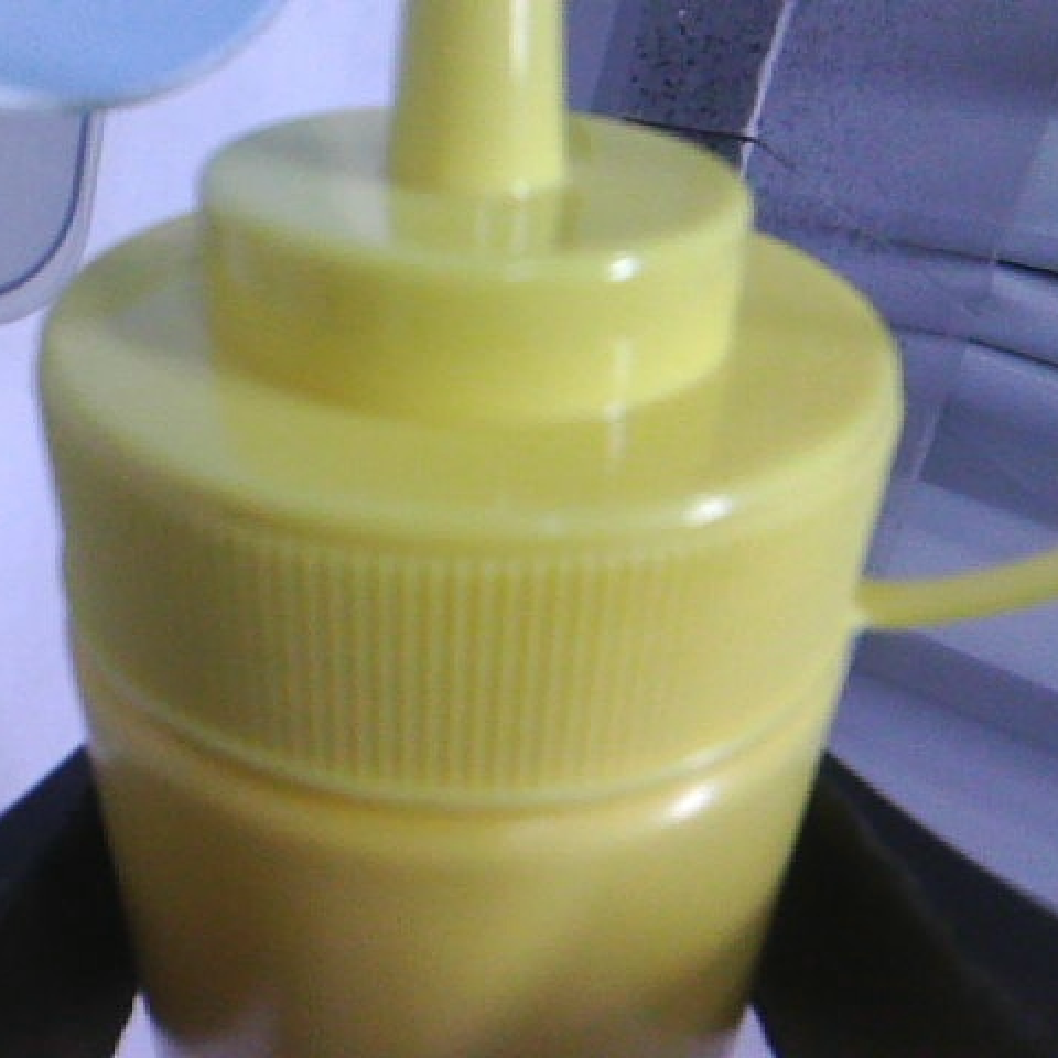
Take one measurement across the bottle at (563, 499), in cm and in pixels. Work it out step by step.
Real span ≈ 7.2 cm
Endpoints: (135, 941), (801, 254)
Span in pixels = sqrt((801 - 135)^2 + (941 - 254)^2) = 957 px
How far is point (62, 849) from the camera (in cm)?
8.6
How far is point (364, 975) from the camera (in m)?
0.07
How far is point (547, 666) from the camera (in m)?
0.06
